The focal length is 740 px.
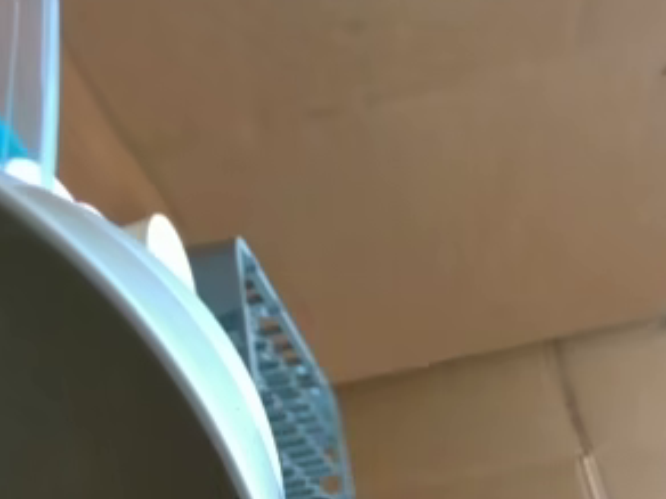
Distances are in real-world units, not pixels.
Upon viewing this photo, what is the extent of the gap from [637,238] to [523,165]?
257 millimetres

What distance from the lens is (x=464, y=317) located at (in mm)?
1116

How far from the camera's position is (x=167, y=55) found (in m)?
0.632

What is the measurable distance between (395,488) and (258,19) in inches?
31.99

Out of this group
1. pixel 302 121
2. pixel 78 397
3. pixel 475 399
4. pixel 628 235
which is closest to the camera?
pixel 78 397

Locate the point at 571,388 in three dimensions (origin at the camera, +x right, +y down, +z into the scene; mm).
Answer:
(376, 222, 1196)

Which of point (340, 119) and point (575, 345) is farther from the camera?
point (575, 345)

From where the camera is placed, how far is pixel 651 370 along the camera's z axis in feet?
3.900

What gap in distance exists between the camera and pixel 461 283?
102.7 centimetres

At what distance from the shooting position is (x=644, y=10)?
659mm

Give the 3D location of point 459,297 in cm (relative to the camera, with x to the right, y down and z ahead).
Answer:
(17.6, 6.8, 105.8)

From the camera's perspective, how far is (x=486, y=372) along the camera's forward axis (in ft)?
4.039

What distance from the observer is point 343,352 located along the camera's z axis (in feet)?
3.826

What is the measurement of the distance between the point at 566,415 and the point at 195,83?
2.695 feet

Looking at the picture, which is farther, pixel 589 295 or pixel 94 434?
pixel 589 295

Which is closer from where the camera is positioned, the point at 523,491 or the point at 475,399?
the point at 523,491

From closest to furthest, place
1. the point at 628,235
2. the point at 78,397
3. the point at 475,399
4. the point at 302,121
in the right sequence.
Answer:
1. the point at 78,397
2. the point at 302,121
3. the point at 628,235
4. the point at 475,399

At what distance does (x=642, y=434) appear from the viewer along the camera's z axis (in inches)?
45.15

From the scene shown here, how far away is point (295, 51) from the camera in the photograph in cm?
64.7

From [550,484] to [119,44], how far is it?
0.899 metres

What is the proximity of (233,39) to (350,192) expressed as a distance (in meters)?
0.251

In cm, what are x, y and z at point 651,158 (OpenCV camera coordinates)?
(34.8, -10.0, 84.0)

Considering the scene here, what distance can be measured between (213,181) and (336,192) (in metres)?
0.137
